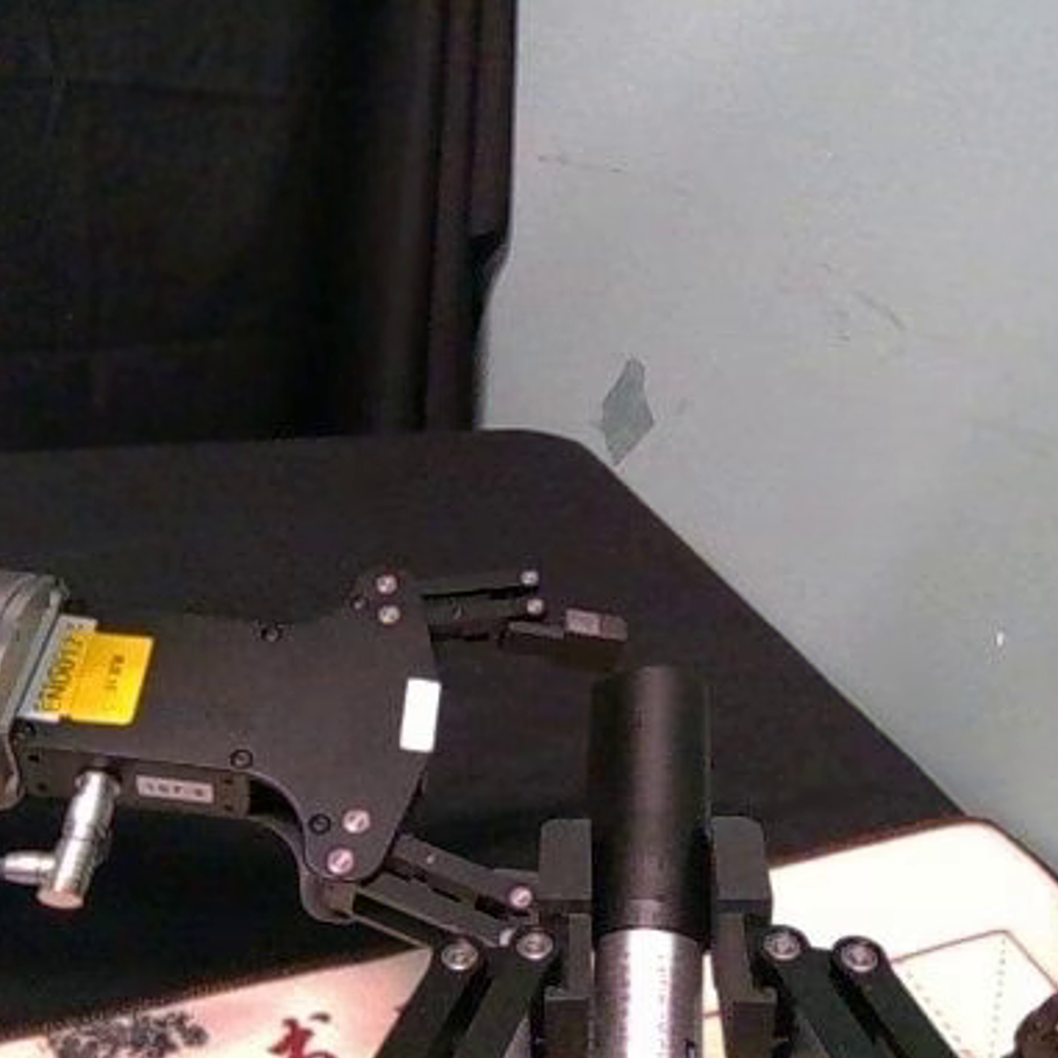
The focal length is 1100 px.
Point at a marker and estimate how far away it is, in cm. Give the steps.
Pixel: (653, 803)
Edges: (594, 871), (710, 872)
Apparent span = sqrt((710 - 594)^2 + (872 - 871)^2) = 116 px
True span: about 1.7 cm
Distance from the camera = focal length * true span / apparent span = 1100 * 1.7 / 116 = 16.1 cm
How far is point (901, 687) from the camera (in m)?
0.514
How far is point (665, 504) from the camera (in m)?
0.696
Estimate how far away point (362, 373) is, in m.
0.912
